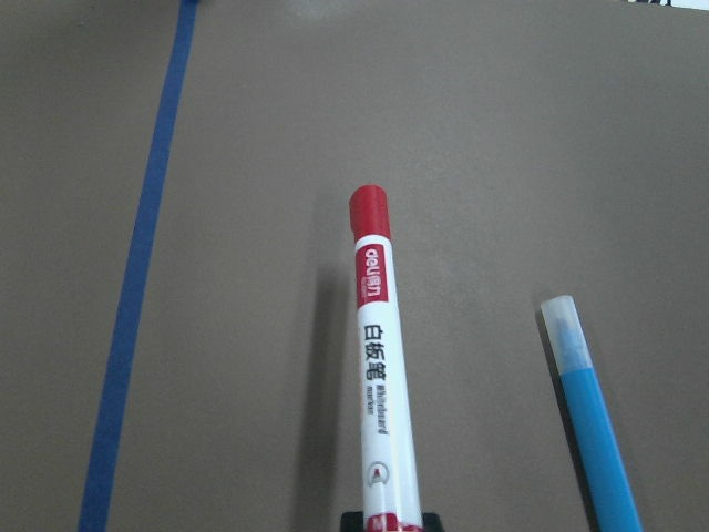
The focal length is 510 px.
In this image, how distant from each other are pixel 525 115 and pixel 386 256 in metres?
0.176

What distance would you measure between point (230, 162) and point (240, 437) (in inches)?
5.48

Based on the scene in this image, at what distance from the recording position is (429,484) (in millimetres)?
209

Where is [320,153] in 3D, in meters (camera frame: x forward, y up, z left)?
(0.279, 0.062, 0.018)

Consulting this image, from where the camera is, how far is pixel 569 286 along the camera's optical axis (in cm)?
26.0

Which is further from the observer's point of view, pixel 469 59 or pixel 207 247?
pixel 469 59

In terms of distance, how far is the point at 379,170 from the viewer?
0.279 meters

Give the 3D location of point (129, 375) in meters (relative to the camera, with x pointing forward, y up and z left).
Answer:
(0.214, -0.044, 0.094)

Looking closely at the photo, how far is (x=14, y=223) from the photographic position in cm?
23.9

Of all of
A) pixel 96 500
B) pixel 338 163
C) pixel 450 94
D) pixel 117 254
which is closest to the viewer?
pixel 96 500

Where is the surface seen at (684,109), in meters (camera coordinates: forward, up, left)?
(0.332, 0.103, -0.214)

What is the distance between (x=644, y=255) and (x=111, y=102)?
0.298 m

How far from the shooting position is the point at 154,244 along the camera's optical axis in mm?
243

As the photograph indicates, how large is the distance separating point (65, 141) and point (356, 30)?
0.184 meters

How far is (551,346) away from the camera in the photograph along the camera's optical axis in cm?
24.2

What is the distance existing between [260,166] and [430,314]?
0.117 m

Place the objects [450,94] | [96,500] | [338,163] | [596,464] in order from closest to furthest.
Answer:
[96,500] → [596,464] → [338,163] → [450,94]

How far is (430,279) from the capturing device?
0.252 metres

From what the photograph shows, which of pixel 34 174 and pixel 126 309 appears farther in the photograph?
pixel 34 174

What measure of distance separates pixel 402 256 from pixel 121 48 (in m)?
0.203

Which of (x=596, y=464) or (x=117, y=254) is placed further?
(x=117, y=254)

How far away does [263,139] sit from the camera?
279 millimetres

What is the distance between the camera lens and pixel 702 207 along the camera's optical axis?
0.969 ft
